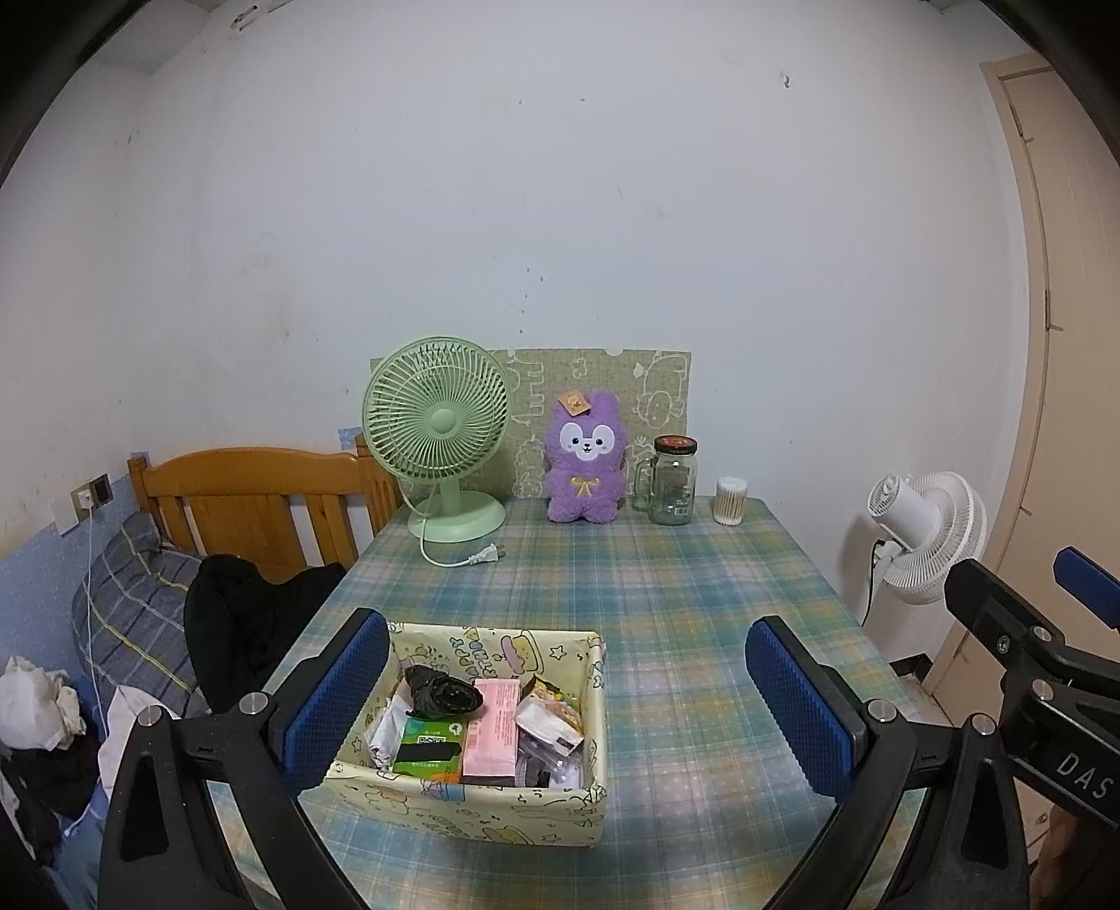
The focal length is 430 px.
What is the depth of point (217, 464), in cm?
79.1
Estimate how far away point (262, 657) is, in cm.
67.4
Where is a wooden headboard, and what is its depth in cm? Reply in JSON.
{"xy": [235, 491], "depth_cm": 81.6}
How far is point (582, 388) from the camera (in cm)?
76.2
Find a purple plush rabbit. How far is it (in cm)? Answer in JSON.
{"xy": [585, 481], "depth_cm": 71.0}
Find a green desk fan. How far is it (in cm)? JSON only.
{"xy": [437, 400], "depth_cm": 56.3}
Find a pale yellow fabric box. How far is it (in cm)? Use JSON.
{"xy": [565, 659], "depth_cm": 34.3}
